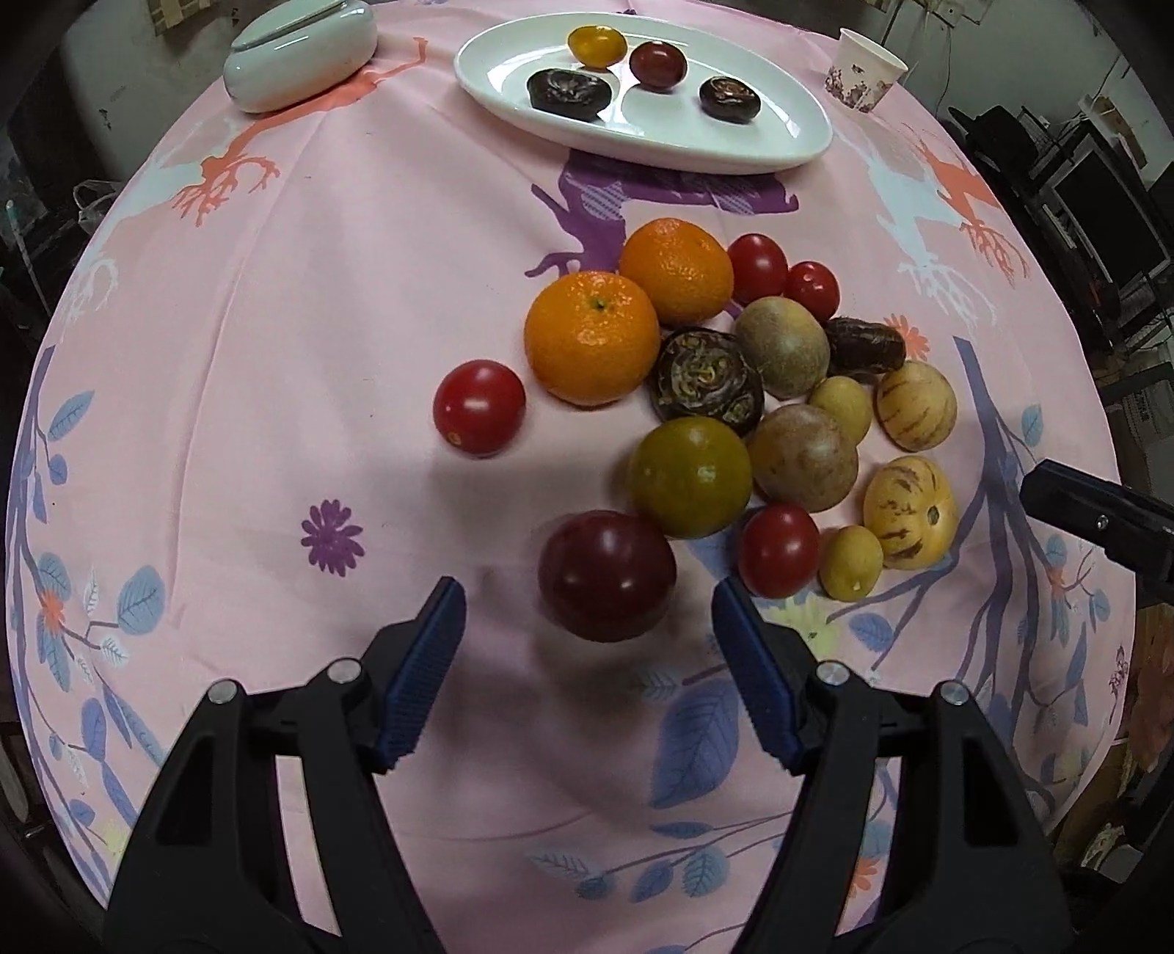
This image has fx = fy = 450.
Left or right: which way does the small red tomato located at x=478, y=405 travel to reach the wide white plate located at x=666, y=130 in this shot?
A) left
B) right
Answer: B
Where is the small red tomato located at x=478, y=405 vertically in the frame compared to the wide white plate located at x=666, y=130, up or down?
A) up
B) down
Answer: B
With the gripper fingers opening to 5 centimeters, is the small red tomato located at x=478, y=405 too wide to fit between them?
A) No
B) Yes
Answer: A
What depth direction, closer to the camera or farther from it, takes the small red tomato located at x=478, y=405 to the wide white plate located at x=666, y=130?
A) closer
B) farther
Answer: B
